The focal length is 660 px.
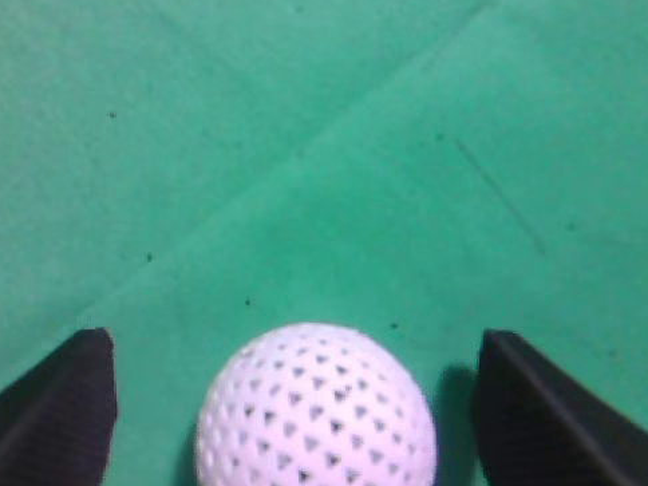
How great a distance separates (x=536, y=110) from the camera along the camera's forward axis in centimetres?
13.6

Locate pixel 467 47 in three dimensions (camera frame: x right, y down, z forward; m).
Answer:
(0.029, -0.039, 0.132)

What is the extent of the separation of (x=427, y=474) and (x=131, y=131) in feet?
0.26

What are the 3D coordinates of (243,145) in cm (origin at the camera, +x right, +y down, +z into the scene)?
(-1.6, -1.9, 12.8)

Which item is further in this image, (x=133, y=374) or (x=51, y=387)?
(x=133, y=374)

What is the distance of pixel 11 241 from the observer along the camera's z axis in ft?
0.41

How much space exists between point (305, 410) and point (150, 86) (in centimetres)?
6.8

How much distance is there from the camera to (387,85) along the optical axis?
13.1cm

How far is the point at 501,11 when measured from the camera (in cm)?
13.3

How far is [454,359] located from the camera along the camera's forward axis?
0.14 m

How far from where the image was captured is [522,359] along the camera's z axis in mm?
108

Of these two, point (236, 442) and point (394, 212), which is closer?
point (236, 442)

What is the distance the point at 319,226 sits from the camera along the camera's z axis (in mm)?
132

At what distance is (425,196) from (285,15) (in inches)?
1.79

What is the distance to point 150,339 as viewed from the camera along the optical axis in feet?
0.43

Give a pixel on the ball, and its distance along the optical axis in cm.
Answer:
(313, 434), 9.7 cm

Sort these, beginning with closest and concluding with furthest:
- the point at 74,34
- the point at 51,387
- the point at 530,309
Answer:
1. the point at 51,387
2. the point at 74,34
3. the point at 530,309

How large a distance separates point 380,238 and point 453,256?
0.051 ft
